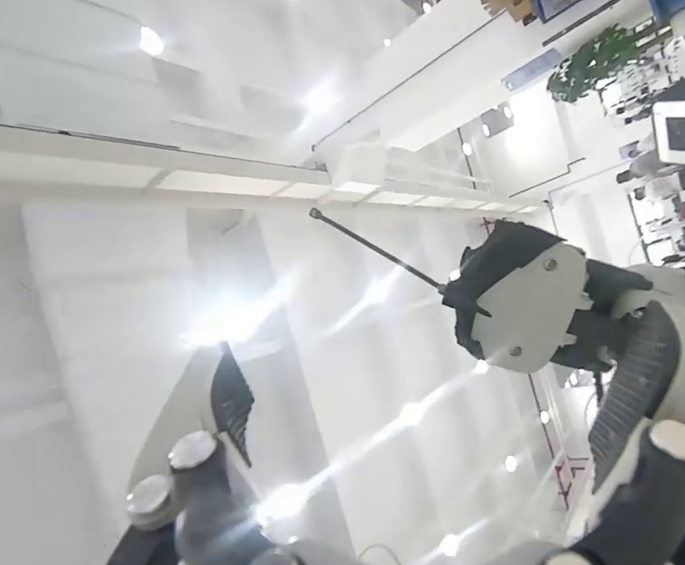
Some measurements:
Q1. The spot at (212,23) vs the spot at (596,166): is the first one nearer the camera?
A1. yes

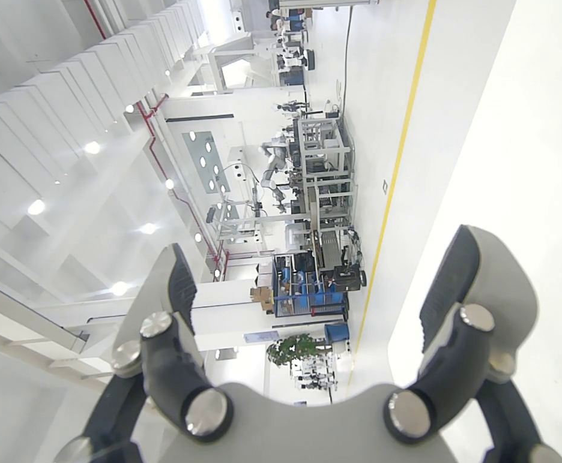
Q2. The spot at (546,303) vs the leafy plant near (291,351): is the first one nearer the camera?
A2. yes

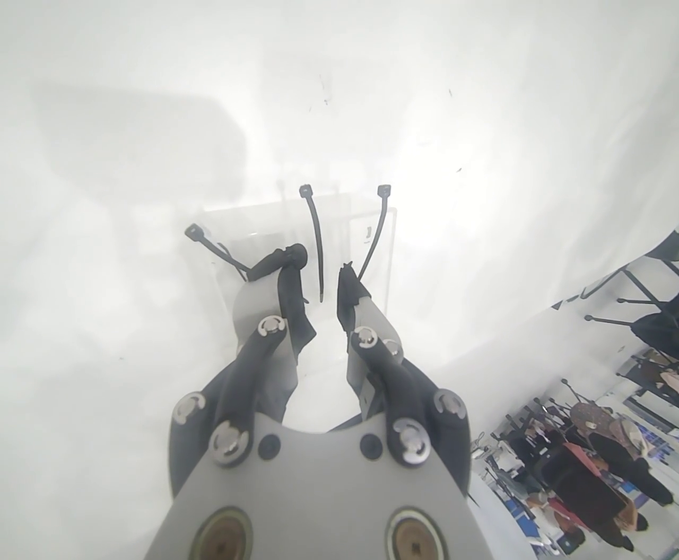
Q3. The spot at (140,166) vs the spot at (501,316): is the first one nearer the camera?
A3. yes

